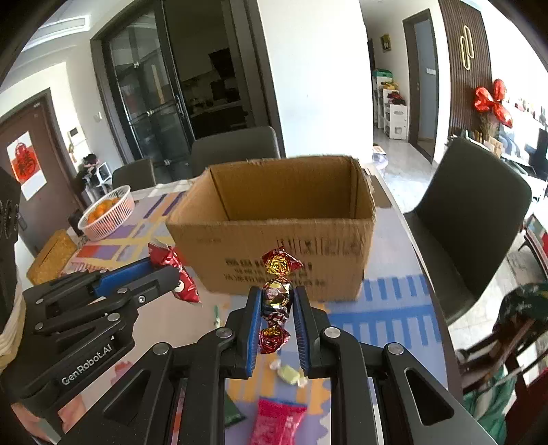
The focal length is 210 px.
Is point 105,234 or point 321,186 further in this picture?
point 105,234

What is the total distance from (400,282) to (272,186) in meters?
0.253

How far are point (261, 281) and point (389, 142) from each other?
11.246 ft

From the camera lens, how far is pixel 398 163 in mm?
2156

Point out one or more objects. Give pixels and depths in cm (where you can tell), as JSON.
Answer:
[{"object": "foil-wrapped candy", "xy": [277, 294], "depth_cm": 11.1}, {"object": "open cardboard box", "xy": [274, 218]}]

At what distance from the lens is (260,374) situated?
0.220 m

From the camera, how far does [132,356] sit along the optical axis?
242 millimetres

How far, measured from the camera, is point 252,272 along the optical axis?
0.842 feet

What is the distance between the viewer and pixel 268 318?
108mm

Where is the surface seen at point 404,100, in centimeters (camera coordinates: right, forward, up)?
(205.3, 241.3, 218.9)

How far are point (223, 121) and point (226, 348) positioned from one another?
11.991 ft

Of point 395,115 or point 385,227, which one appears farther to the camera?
point 395,115

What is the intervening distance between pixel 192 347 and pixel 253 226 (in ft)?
0.457

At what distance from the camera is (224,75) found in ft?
9.048

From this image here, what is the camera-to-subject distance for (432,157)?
2.144 m

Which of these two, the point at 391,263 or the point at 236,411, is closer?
the point at 236,411

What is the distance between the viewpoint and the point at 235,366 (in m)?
0.062

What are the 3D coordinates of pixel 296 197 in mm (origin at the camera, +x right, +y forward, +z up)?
(31, 337, 62)
